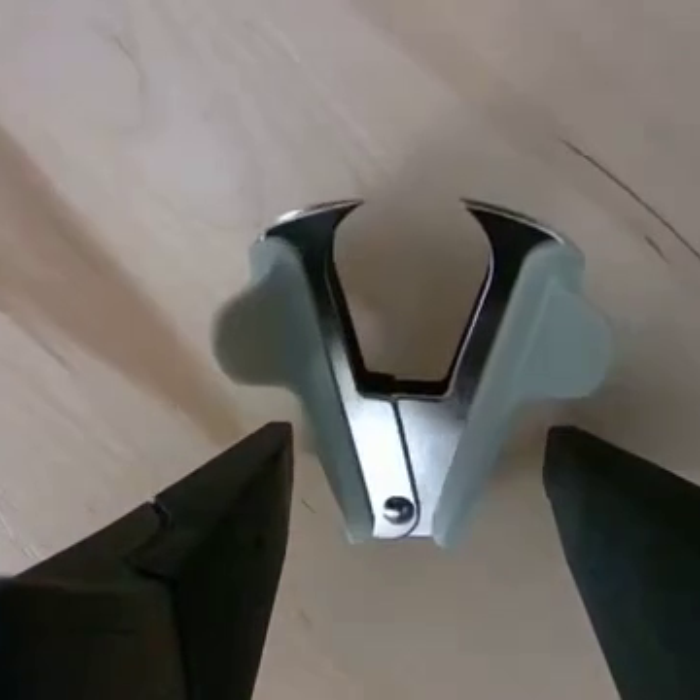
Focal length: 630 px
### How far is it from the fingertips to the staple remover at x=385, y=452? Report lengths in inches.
The staple remover at x=385, y=452 is 0.5 inches away.

